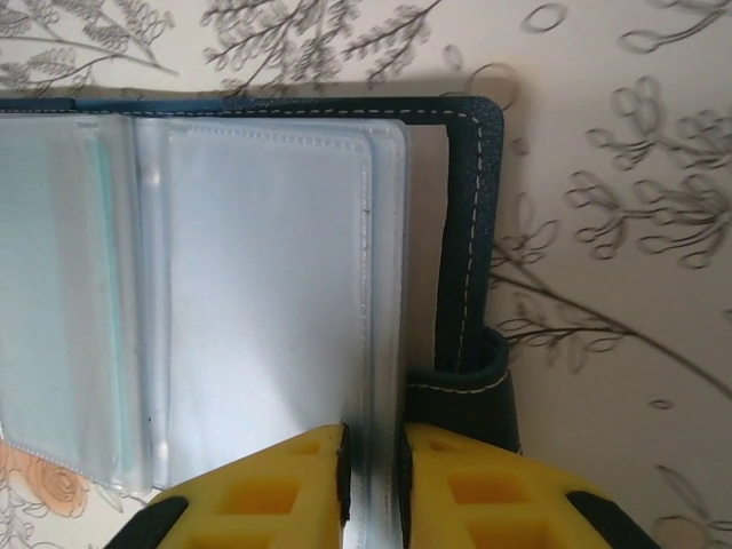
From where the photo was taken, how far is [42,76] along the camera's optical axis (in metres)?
0.119

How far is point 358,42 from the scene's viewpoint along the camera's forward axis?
3.47 inches

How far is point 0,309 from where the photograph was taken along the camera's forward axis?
12.7cm

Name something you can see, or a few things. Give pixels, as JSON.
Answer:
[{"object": "clear sleeve", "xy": [275, 286]}]

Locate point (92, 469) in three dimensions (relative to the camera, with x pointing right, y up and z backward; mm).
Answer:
(-79, -56, -126)

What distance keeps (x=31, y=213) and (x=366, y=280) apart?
93 millimetres

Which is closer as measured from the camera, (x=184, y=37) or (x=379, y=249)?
(x=379, y=249)

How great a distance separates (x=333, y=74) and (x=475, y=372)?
6.6cm

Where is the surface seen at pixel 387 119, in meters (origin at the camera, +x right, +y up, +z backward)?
(0.003, 0.030, -0.086)

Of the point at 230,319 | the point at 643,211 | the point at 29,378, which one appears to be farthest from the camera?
the point at 29,378

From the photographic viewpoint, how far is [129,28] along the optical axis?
4.19 inches

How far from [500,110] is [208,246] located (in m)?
0.065

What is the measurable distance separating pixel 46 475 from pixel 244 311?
0.112 m

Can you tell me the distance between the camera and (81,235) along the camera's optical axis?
108 millimetres

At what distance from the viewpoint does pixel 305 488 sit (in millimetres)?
66

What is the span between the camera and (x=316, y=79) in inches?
3.64

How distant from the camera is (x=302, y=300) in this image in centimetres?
8.9

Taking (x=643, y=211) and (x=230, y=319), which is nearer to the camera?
(x=643, y=211)
